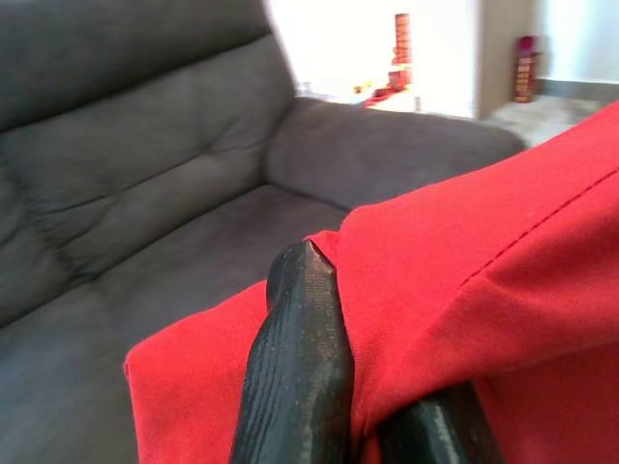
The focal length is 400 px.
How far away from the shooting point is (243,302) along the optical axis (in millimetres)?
107

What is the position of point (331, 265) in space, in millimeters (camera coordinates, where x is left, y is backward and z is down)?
(-3, -72, 6)

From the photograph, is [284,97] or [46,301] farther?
[284,97]

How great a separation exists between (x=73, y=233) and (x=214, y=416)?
2.791 ft

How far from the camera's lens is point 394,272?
6.3 cm

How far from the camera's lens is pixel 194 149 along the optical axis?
2.838 ft

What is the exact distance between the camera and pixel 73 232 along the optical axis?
0.794 metres

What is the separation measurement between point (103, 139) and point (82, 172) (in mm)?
79

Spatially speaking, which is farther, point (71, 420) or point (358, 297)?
point (71, 420)

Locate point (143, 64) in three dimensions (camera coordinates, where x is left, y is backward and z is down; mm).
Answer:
(350, -805, -344)

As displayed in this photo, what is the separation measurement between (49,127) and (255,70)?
0.451 meters

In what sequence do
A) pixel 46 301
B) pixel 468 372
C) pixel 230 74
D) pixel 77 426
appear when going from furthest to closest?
1. pixel 230 74
2. pixel 46 301
3. pixel 77 426
4. pixel 468 372

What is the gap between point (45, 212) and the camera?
0.776 m

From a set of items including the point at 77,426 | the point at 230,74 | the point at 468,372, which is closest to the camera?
the point at 468,372

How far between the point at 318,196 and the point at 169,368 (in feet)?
2.440

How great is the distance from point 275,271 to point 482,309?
1.72 inches

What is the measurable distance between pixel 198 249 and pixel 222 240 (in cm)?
5.1

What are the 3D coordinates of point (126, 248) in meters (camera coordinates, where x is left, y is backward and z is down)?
(0.395, -0.826, 0.039)

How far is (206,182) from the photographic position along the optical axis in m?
0.875

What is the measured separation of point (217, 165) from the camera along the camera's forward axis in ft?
2.909

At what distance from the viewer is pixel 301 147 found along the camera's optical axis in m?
0.871

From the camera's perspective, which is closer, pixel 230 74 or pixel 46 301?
pixel 46 301

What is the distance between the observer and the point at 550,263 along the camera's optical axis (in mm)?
56
